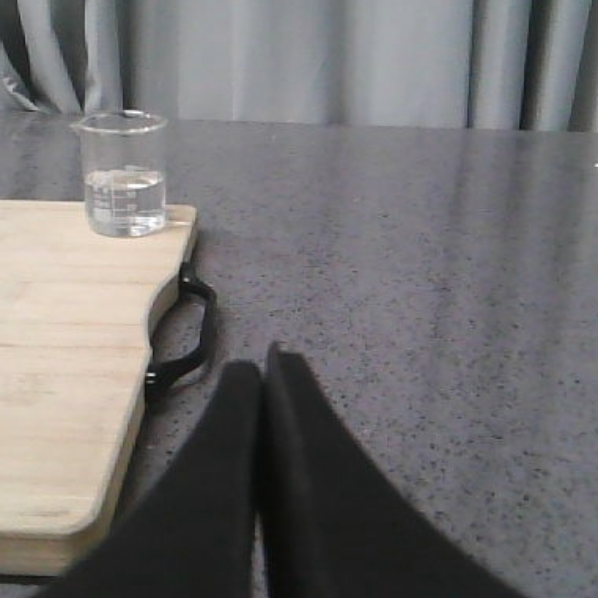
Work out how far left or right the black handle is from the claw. The side-to-side move that centers the gripper on the black handle is 4.0 cm to the left.
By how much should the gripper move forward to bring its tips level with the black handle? Ignoring sideways offset, the black handle is ahead of the fingertips along the approach axis by 15.8 cm.
